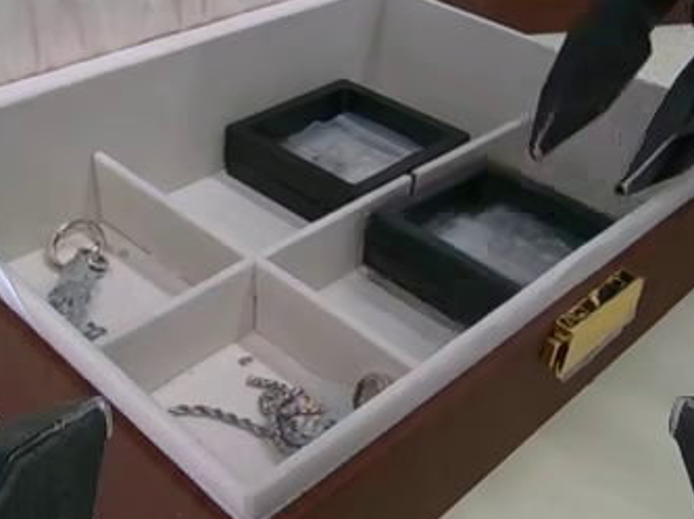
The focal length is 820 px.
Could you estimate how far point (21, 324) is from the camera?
179 mm

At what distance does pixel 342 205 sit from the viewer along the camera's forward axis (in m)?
0.294

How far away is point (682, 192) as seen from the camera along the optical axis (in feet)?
0.767

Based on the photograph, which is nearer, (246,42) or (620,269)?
(620,269)

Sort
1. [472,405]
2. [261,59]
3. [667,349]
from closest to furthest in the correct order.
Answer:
1. [472,405]
2. [667,349]
3. [261,59]

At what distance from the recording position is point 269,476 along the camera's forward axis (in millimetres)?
140

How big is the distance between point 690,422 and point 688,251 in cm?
17.8

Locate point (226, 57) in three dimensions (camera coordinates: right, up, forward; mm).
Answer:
(-44, 73, 308)

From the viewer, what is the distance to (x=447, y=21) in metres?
0.339

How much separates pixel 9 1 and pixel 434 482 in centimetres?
20.1

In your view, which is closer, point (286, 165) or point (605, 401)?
point (605, 401)

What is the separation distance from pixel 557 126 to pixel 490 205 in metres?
0.072

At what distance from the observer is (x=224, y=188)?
0.317 m

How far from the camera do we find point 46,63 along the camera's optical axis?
0.922 ft

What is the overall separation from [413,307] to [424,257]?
0.053 ft

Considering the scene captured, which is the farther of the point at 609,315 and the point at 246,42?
the point at 246,42

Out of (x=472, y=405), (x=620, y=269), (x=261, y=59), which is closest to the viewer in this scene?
(x=472, y=405)

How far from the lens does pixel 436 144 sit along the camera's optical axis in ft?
1.047

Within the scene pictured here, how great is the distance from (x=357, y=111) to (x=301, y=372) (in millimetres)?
152

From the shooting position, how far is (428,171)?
11.59 inches

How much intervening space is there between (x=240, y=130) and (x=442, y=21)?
93 millimetres

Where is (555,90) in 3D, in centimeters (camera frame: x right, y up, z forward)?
(5.8, 4.7, 24.0)

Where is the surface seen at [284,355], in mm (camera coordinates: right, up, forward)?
(-18, -28, 240)
